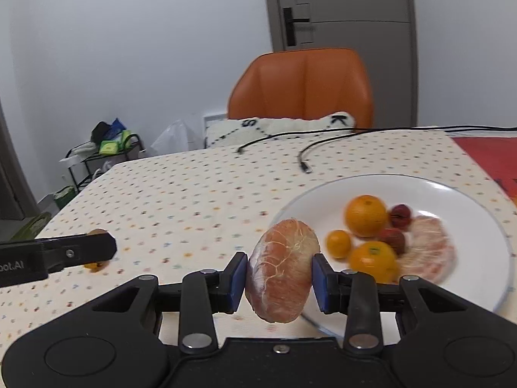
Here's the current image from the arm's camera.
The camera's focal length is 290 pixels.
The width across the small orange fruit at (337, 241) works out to 0.02 metres.
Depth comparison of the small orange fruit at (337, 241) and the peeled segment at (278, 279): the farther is the small orange fruit.
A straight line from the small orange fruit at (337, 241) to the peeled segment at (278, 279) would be 0.13 metres long.
